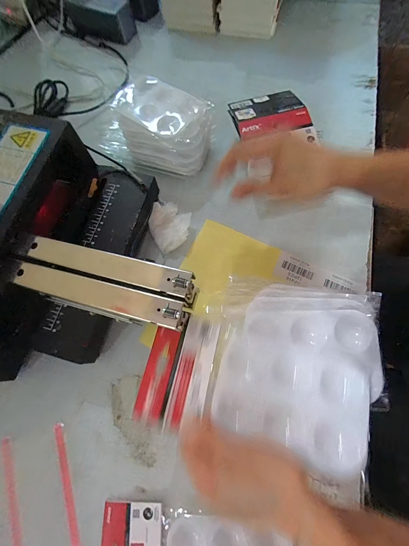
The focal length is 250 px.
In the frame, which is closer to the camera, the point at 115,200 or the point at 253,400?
the point at 253,400

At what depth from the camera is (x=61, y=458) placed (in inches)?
11.42

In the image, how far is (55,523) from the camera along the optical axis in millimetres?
273

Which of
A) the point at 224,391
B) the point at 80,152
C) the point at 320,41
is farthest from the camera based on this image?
the point at 320,41

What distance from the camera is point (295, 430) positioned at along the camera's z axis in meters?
0.205

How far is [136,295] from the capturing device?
236 mm

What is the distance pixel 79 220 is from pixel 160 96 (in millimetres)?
219

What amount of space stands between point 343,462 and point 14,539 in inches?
13.59

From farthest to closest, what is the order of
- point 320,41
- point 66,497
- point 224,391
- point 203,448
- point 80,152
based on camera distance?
point 320,41, point 80,152, point 66,497, point 224,391, point 203,448

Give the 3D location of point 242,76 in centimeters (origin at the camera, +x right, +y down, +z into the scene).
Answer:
(7.1, -36.7, 47.3)

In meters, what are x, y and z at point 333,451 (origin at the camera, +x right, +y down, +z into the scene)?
(0.100, 0.138, 0.196)

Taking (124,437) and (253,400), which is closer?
(253,400)

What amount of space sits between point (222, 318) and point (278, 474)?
5.16 inches

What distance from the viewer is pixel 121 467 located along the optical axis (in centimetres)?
28.6

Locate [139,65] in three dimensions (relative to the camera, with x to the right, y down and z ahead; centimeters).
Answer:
(-12.6, -39.9, 48.8)

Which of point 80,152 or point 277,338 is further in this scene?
point 80,152

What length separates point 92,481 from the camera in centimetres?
28.1

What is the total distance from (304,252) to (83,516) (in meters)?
0.407

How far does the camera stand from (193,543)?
255 millimetres

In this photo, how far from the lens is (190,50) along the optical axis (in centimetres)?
50.0

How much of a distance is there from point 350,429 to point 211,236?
0.269 meters

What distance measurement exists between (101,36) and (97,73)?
0.099m

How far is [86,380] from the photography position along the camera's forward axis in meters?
0.317
